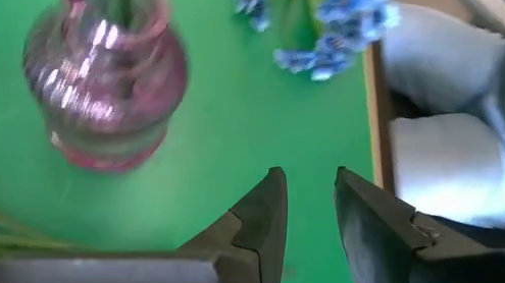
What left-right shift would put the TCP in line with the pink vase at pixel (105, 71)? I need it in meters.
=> 0.070 m to the left
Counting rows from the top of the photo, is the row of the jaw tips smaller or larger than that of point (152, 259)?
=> Smaller
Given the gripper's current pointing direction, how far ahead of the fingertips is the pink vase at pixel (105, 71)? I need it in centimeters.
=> Roughly 1.4 cm
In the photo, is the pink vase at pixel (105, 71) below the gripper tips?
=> No
